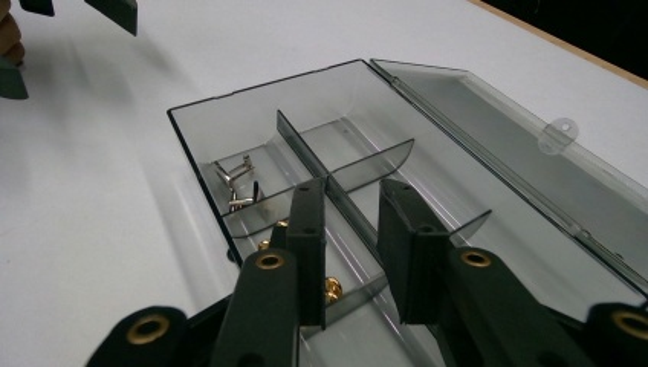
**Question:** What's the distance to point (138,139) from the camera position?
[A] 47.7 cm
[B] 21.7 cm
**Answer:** [B] 21.7 cm

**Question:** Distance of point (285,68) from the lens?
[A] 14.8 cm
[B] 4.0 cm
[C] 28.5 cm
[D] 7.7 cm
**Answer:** [C] 28.5 cm

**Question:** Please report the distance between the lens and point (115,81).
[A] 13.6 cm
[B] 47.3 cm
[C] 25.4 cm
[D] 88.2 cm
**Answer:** [C] 25.4 cm

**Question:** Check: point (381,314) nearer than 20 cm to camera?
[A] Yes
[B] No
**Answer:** [A] Yes

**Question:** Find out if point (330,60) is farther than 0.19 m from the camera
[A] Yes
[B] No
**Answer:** [A] Yes

